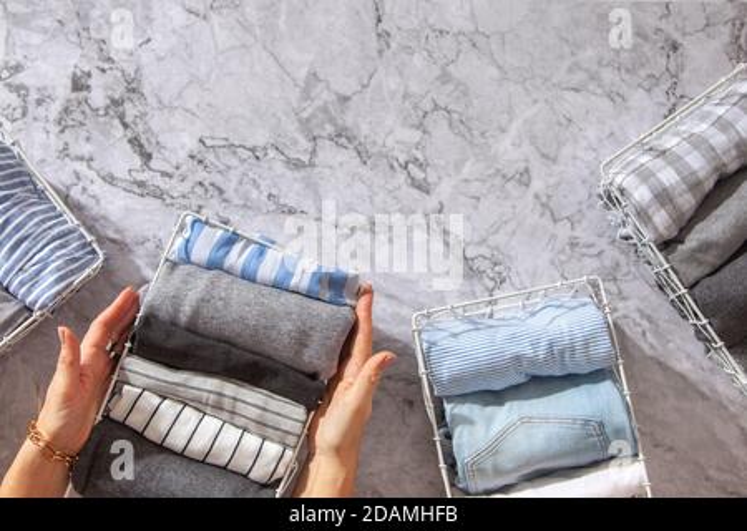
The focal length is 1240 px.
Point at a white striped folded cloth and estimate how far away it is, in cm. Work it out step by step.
Location: (517, 347)
Endpoints: (425, 360), (608, 331)
Size in the image = √((608 − 425)² + (360 − 331)²) = 185 px
Real size ≈ 19.6 cm
Depth = focal length × real size ÷ size in the image = 1240 × 19.6 ÷ 185 = 131.4 cm
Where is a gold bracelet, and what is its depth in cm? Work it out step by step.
Location: (48, 447)
Endpoints: (29, 430), (72, 467)
Size in the image = √((72 − 29)² + (467 − 430)²) = 57 px
Real size ≈ 5.6 cm
Depth = focal length × real size ÷ size in the image = 1240 × 5.6 ÷ 57 = 121.8 cm
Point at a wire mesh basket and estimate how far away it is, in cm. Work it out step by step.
Location: (130, 345)
Endpoints: (166, 246), (286, 495)
Size in the image = √((286 − 166)² + (495 − 246)²) = 276 px
Real size ≈ 28.7 cm
Depth = focal length × real size ÷ size in the image = 1240 × 28.7 ÷ 276 = 128.9 cm
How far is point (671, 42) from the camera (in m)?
1.459
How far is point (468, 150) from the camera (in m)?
1.451
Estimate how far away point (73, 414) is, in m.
1.242
